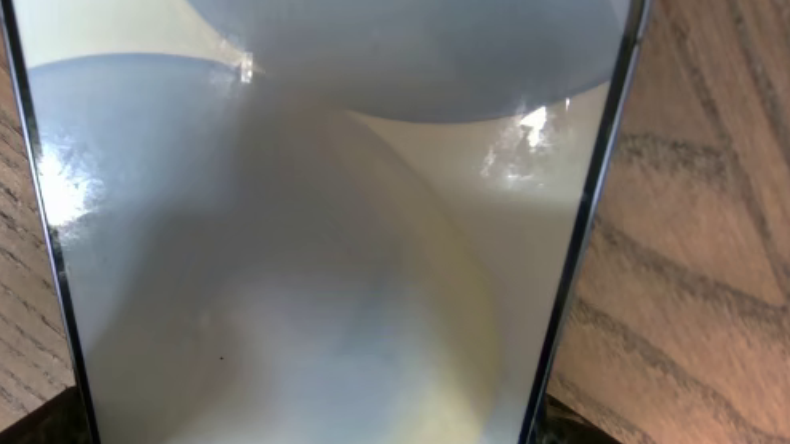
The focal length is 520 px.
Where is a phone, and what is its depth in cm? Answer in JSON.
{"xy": [319, 114], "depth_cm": 6.5}
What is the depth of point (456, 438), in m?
0.085
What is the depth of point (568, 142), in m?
0.065
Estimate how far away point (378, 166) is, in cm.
6.7
